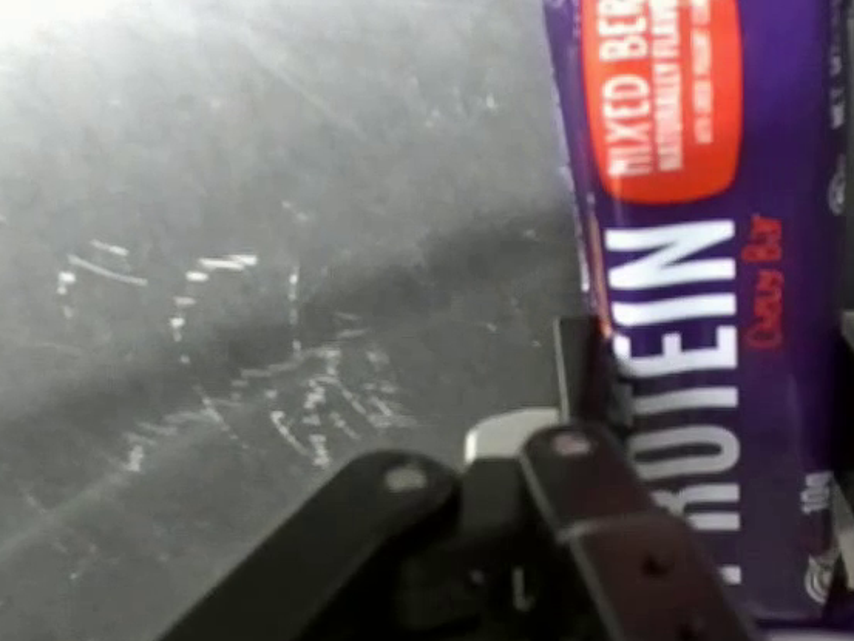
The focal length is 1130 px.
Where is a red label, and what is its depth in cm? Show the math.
Position in the image: (661, 20)
Opposite edges: (582, 64), (738, 56)
Size in pixels = sqrt((738 - 582)^2 + (64 - 56)^2) = 156 px
True size: about 1.9 cm
Distance from the camera = focal length * true size / size in pixels = 1130 * 1.9 / 156 = 13.8 cm
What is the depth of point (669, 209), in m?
0.143
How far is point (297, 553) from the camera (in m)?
0.107
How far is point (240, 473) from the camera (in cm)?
19.8
